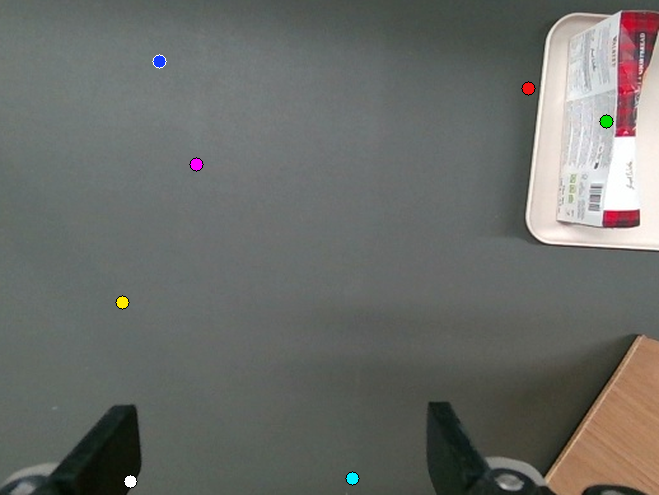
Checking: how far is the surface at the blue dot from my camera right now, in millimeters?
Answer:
561 mm.
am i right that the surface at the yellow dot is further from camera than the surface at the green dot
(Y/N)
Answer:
Y.
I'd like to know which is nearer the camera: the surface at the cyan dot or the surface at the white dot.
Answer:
The surface at the white dot.
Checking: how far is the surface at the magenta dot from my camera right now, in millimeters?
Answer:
580 mm.
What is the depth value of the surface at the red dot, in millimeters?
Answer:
584 mm.
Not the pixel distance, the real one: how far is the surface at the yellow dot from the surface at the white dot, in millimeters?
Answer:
502 mm.
